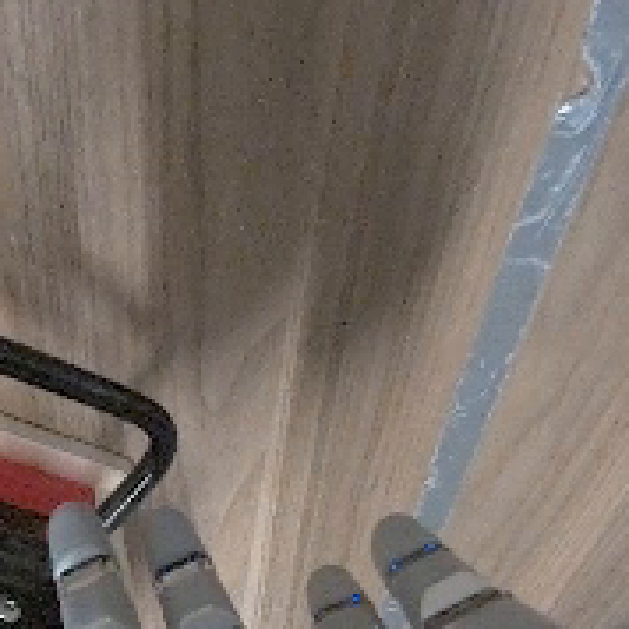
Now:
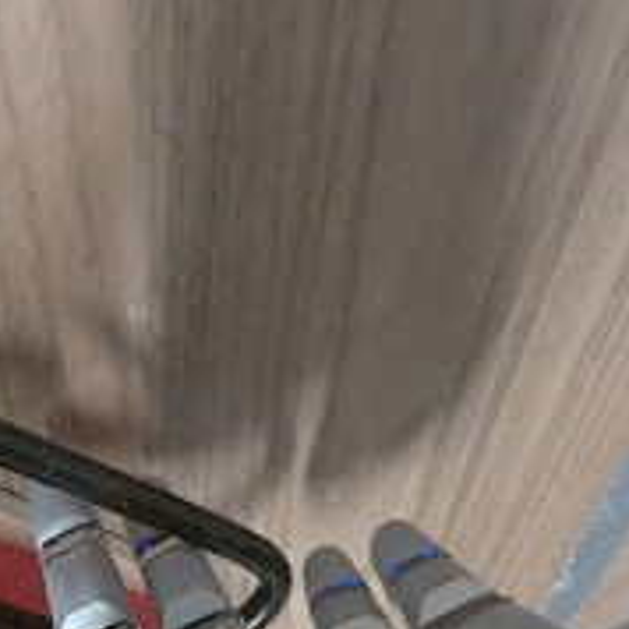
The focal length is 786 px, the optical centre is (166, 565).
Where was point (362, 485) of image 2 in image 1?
[237, 392]
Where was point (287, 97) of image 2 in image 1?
[121, 45]
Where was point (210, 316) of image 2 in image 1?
[81, 239]
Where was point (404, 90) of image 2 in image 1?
[219, 36]
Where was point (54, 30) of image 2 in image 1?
out of view
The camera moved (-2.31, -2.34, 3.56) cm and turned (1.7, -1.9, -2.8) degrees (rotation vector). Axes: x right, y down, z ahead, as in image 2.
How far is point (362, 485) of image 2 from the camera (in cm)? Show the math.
Same point in image 1: (237, 392)
Lens distortion: small, but non-square pixels can throw off triangulation
Depth ≈ 23.7 cm
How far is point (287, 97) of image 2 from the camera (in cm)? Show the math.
Same point in image 1: (121, 45)
Lens distortion: small, but non-square pixels can throw off triangulation
Depth ≈ 15.4 cm
